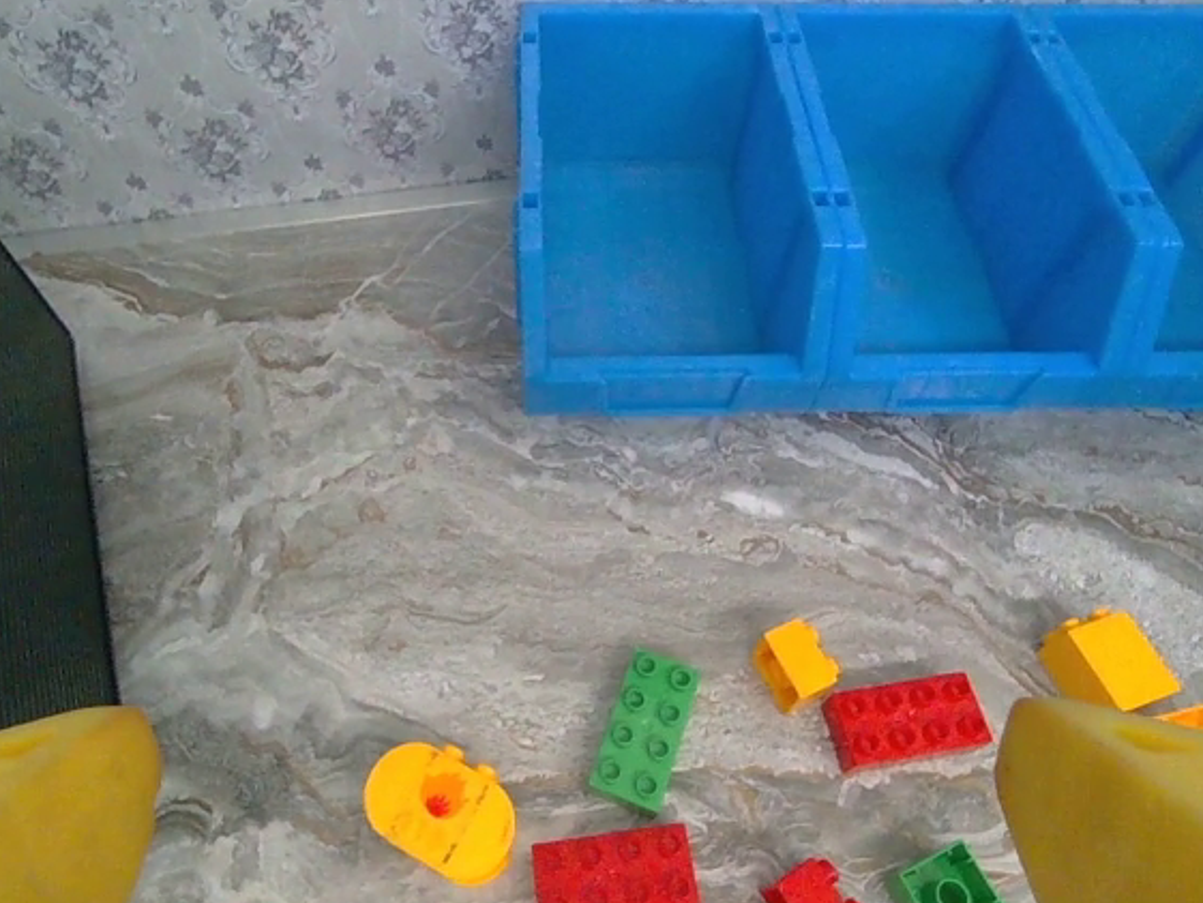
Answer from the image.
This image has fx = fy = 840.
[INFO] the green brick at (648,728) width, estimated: 31 millimeters.
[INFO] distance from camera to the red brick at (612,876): 333 millimeters.
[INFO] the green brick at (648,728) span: 64 millimeters.
